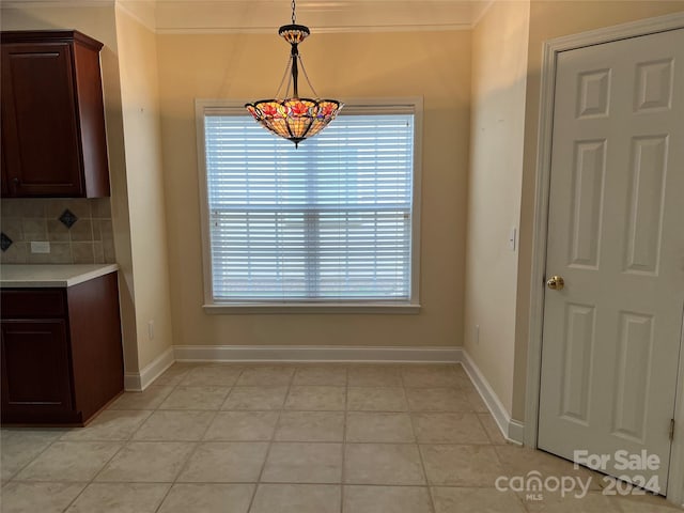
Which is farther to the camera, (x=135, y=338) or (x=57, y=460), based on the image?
(x=135, y=338)

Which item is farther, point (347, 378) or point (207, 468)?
point (347, 378)

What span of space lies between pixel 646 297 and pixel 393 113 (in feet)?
7.17

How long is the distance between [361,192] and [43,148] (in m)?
2.22

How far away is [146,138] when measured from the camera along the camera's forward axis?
3.34 metres

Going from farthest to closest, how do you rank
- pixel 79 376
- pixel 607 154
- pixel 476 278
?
pixel 476 278, pixel 79 376, pixel 607 154

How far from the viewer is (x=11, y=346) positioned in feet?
8.78

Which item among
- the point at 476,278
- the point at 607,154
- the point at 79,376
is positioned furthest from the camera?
the point at 476,278

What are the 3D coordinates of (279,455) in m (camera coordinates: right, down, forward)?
(-0.35, 1.11, 2.45)

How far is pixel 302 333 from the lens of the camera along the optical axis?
377 centimetres

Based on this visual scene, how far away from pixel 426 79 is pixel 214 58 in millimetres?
1672

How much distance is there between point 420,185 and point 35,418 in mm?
3108

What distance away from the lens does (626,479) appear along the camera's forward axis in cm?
220

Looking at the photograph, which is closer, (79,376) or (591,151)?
(591,151)

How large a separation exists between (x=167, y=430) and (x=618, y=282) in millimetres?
2674

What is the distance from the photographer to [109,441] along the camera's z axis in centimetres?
260

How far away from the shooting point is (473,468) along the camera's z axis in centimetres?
232

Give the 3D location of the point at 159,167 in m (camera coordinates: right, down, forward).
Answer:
(-1.47, -0.72, 3.54)

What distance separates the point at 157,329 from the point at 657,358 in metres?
3.31

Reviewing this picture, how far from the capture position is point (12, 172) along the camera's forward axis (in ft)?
9.23

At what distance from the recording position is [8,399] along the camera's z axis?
273cm

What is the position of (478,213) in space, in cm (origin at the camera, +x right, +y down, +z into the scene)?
(101, -32, 325)

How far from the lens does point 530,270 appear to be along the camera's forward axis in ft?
7.90
